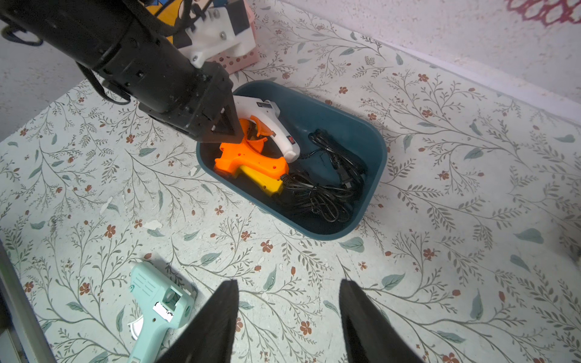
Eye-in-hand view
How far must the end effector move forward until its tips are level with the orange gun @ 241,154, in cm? 22.4 centimeters
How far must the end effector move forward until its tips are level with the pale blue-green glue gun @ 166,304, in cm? 10.0 centimeters
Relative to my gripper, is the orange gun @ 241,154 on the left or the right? Left
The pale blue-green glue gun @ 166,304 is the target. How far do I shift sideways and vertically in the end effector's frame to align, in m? 0.156 meters to the left, then 0.162 meters down
